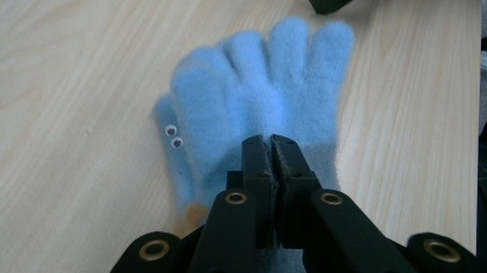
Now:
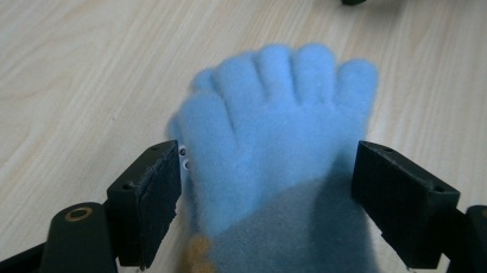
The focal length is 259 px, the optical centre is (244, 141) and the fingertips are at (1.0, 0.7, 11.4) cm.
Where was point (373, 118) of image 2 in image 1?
[347, 124]
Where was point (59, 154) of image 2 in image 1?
[30, 171]
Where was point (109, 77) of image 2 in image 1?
[83, 89]
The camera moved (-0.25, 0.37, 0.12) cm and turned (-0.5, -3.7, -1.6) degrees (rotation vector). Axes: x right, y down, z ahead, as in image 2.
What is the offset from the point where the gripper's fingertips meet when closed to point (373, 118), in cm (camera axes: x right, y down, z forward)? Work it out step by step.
In image 1: (347, 124)
Lens distortion: small
With the camera's turn undone = (347, 124) rotated by (0.5, 3.7, 1.6) degrees = (367, 124)
Disparity in x = 367 - 373 = -6 px, too small to triangulate
Depth by eye ~ 13.9 cm
Right of the camera = (x - centre x) * depth / focal length = (373 - 244) * 13.9 / 259 = 6.9 cm
Down from the camera = (y - centre y) * depth / focal length = (118 - 141) * 13.9 / 259 = -1.2 cm
Offset = (right, down, depth) - fingertips = (6.9, -1.2, 13.9) - (1.0, 0.7, 11.4) = (5.9, -1.9, 2.5) cm
Between the fingers? no
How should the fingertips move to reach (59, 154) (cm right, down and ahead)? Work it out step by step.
In image 1: (30, 171)
Lens distortion: small
With the camera's turn undone = (30, 171) rotated by (0.5, 3.7, 1.6) degrees = (56, 162)
Disparity in y = 162 - 154 = 8 px, too small to triangulate
Depth by eye ~ 11.9 cm
Right of the camera = (x - centre x) * depth / focal length = (59 - 244) * 11.9 / 259 = -8.5 cm
Down from the camera = (y - centre y) * depth / focal length = (154 - 141) * 11.9 / 259 = 0.6 cm
Offset = (right, down, depth) - fingertips = (-8.5, 0.6, 11.9) - (1.0, 0.7, 11.4) = (-9.5, -0.1, 0.5) cm
Between the fingers? no
